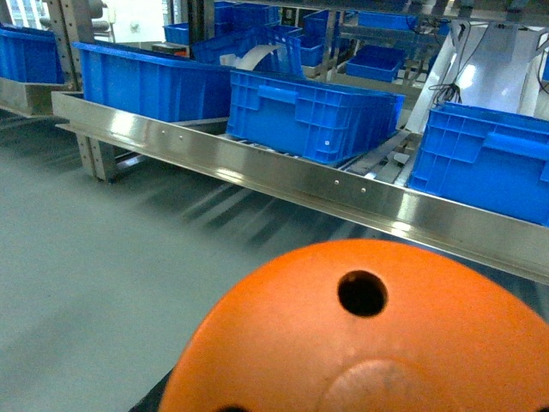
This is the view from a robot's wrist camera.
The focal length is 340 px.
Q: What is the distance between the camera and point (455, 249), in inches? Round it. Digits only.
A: 25
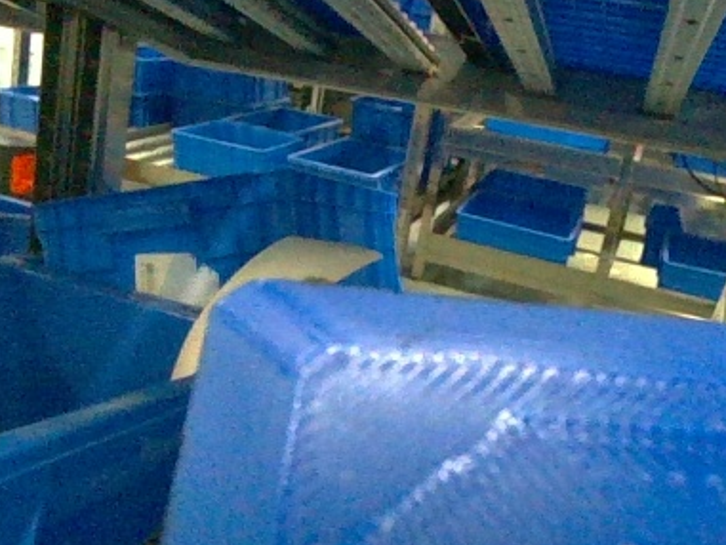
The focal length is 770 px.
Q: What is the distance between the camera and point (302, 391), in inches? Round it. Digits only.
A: 3
